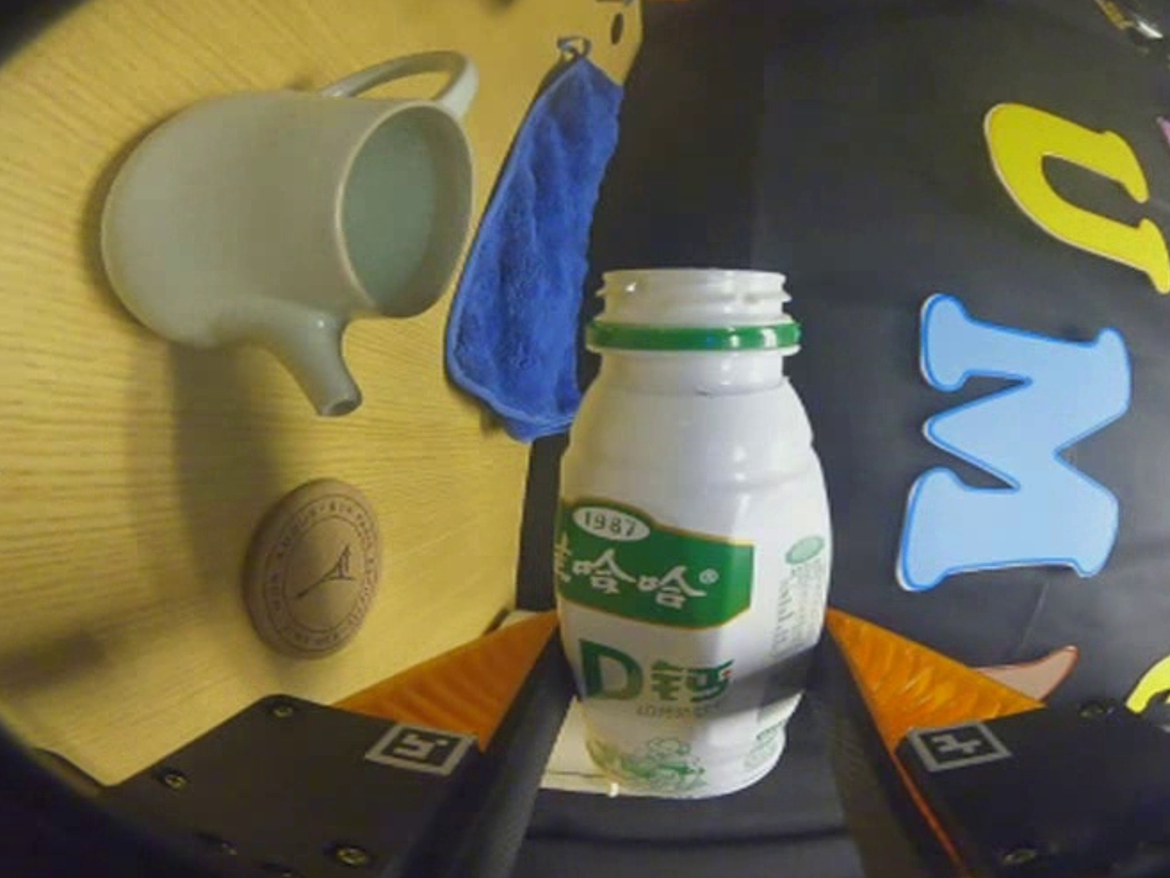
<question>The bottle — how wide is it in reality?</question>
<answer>That'd be about 55 mm.</answer>
